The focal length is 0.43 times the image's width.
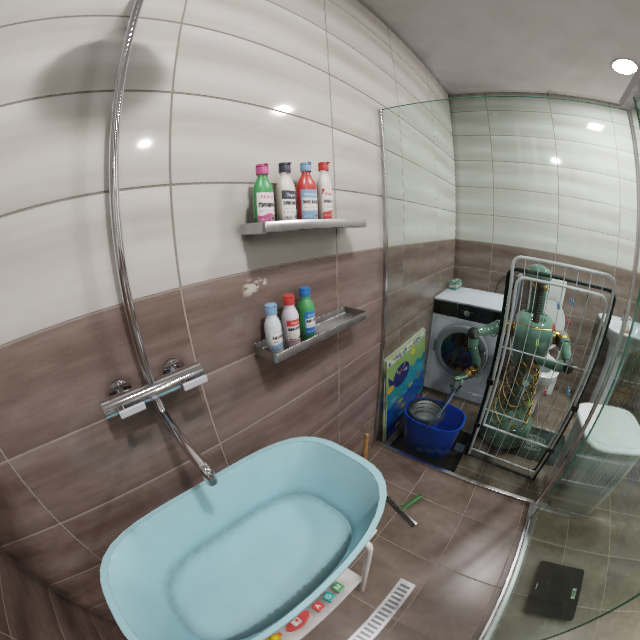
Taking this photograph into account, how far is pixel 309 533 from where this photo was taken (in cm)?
62.5

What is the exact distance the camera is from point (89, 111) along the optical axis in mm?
310

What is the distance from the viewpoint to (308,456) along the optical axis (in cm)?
76.4

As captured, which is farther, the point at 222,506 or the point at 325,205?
the point at 325,205

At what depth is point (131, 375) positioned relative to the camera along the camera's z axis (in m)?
0.538

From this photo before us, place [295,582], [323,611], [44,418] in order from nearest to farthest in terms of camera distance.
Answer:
1. [44,418]
2. [295,582]
3. [323,611]

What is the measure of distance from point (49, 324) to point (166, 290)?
294mm

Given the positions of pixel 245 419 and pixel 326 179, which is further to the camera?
pixel 245 419

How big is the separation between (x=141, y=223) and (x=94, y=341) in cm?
27.9

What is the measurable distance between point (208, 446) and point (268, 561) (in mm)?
392

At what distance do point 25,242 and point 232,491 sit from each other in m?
0.799

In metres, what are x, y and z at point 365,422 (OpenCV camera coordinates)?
(0.268, 0.605, 1.534)

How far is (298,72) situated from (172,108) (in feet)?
1.614

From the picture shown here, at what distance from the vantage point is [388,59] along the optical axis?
1.016 meters

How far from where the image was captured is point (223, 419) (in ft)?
2.531

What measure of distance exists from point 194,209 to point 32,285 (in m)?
0.418

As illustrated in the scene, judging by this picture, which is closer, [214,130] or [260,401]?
[214,130]

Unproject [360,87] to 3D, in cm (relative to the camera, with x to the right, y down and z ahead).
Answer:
(18.0, -103.5, 91.0)

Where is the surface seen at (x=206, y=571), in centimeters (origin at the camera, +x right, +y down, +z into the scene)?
(-30.6, 67.8, 47.6)

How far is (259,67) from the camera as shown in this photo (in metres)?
0.568

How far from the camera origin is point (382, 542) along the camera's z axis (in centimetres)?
100.4

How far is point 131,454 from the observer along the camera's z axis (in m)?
0.548

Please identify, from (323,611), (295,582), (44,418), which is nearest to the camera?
(44,418)
